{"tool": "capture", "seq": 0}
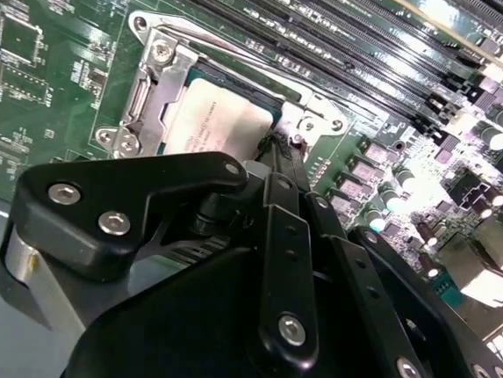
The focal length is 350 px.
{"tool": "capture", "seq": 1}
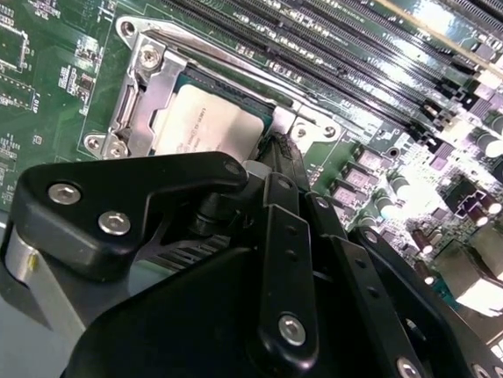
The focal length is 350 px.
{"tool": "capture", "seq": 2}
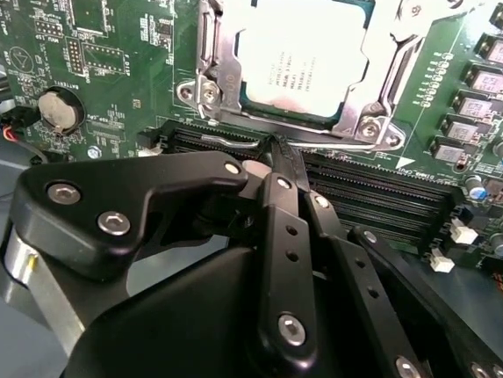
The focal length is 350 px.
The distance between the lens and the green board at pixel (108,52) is 0.156m.
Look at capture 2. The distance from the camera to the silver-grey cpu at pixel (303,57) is 0.131m.
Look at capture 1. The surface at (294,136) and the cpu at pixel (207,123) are 0.038m apart.
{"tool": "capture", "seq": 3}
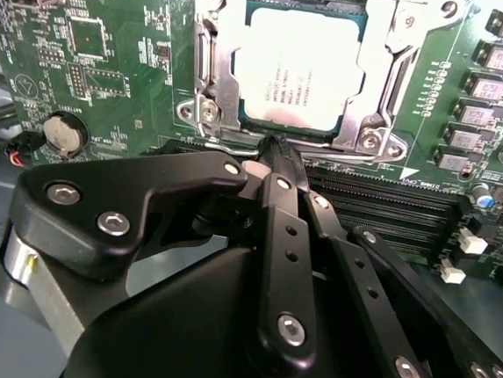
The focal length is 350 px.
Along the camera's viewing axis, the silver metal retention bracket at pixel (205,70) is 0.141m out.
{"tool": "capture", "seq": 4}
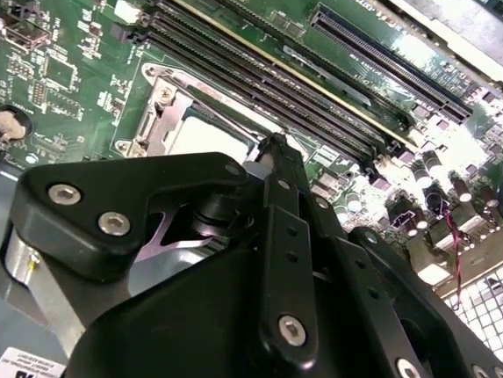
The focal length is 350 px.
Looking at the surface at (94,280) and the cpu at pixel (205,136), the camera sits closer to the surface at (94,280).
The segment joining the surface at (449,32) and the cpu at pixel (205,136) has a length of 0.132m.
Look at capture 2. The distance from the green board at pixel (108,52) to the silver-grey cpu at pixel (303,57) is 0.089m.
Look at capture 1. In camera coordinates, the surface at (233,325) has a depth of 0.070m.
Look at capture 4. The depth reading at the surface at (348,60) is 0.167m.
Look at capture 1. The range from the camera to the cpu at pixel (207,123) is 0.148m.
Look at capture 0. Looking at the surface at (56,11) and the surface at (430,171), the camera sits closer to the surface at (56,11).
